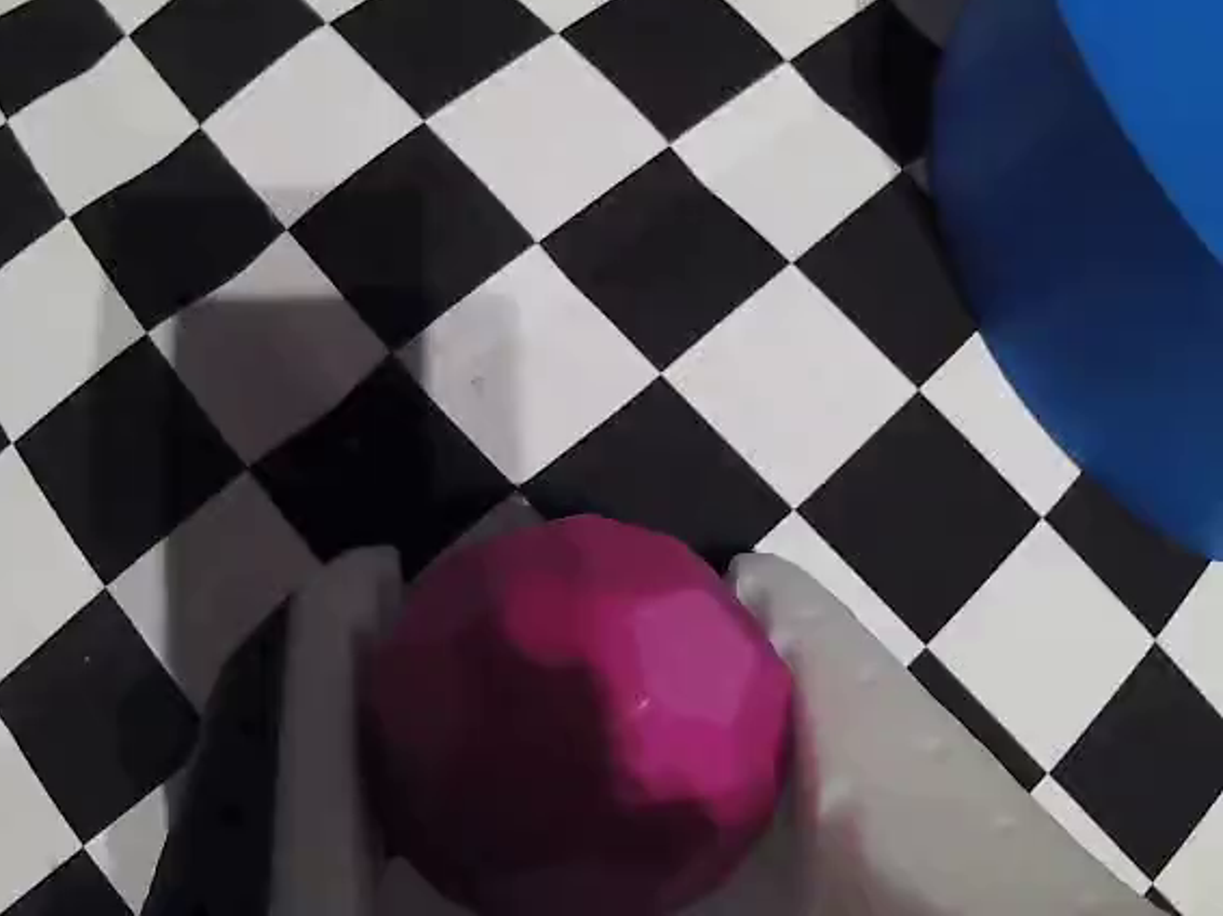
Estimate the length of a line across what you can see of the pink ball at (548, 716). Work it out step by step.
Actual size ≈ 3.3 cm
Endpoints: (366, 716), (787, 716)
Size in pixels = 787 − 366 = 421 px
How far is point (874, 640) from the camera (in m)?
0.096
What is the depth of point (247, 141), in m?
0.131
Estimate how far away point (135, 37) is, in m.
0.137
